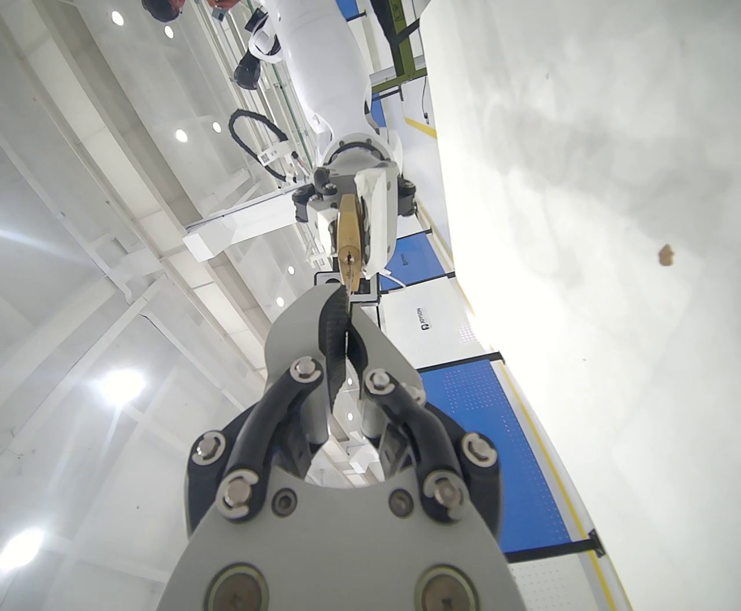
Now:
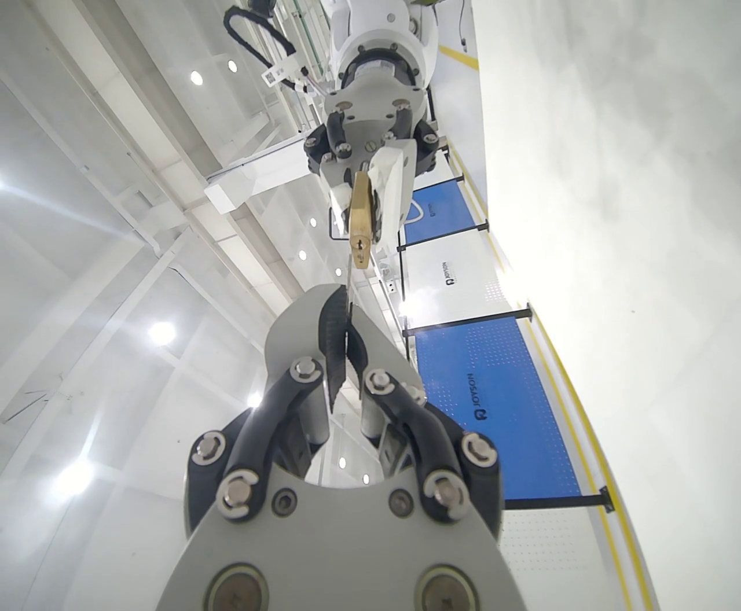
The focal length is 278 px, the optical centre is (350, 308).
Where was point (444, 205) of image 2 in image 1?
[416, 254]
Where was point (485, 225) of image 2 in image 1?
[453, 274]
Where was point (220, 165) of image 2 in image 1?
[201, 215]
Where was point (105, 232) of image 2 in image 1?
[75, 278]
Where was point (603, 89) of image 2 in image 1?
[545, 168]
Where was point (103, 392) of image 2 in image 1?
[57, 450]
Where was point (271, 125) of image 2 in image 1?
[251, 180]
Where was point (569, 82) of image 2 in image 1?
[517, 160]
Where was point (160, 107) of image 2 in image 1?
[144, 160]
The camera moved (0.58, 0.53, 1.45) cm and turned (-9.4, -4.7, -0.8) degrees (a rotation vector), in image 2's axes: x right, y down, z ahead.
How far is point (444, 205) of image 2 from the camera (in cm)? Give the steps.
Match in image 1: (416, 254)
Lens distortion: small
Without the rotation = (416, 254) rotated by (9.4, 4.7, 0.8) degrees = (446, 204)
Disparity in x = 446 - 444 = 2 px, too small to triangulate
Depth by eye ~ 384.3 cm
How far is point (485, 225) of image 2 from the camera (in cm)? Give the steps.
Match in image 1: (453, 274)
Lens distortion: small
Without the rotation = (453, 274) rotated by (9.4, 4.7, 0.8) degrees = (485, 226)
Disparity in y = 226 - 225 = 1 px, too small to triangulate
Depth by eye ~ 328.7 cm
